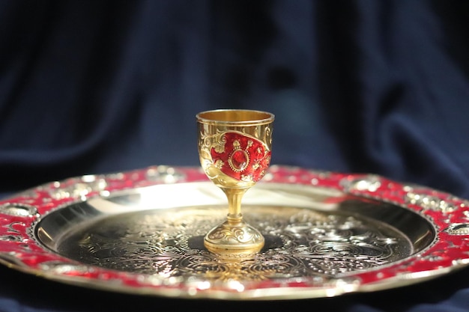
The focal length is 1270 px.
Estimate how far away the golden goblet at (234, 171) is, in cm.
66.5
